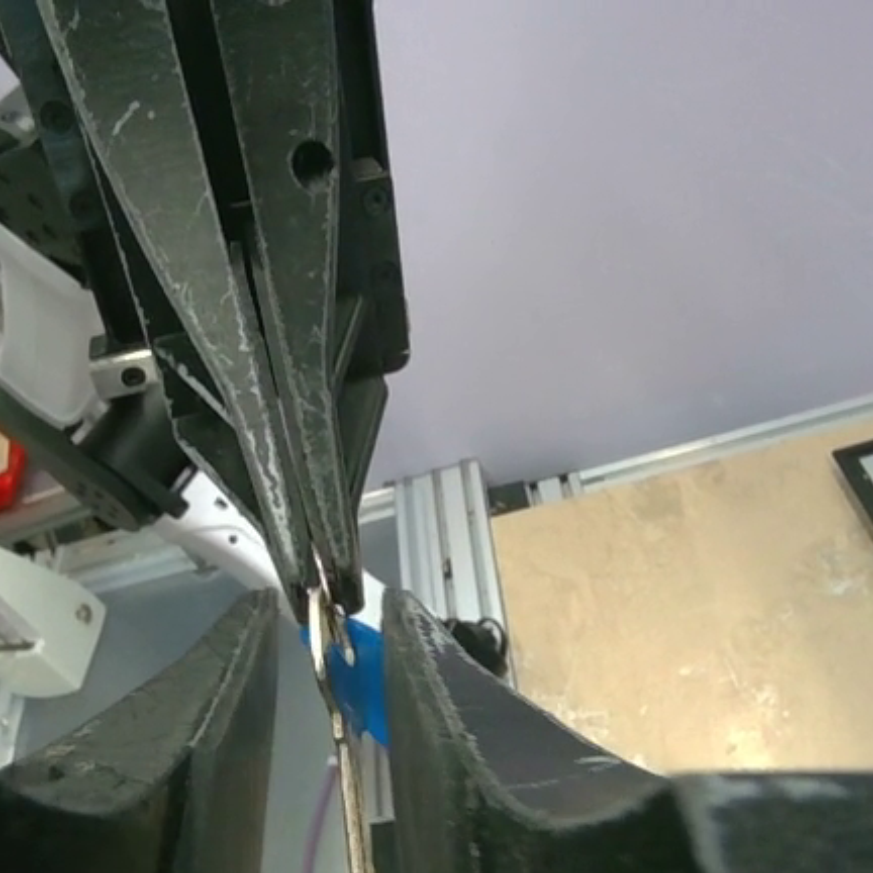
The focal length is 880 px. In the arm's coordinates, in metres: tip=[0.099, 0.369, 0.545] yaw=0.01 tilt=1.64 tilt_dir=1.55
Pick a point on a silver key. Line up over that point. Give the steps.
Silver key: at (324, 617)
Where the gripper would land: (330, 667)
Error right in the image ≈ 0.001 m
Error up in the image ≈ 0.007 m
Image right, in the arm's axes = (cos(yaw), sin(yaw)) = (cos(0.01), sin(0.01)) = (1.000, 0.010)
Image up, in the arm's axes = (-sin(yaw), cos(yaw)) = (-0.010, 1.000)
Move = error right × image right + error up × image up = 0.001 × (1.000, 0.010) + 0.007 × (-0.010, 1.000) = (0.001, 0.007) m
Target = tip + move = (0.099, 0.369) + (0.001, 0.007) = (0.100, 0.376) m
Length of the move = √(0.001² + 0.007²) = 0.007 m
Lined up to begin with (within 0.02 m)? 0.007 < 0.02, so yes
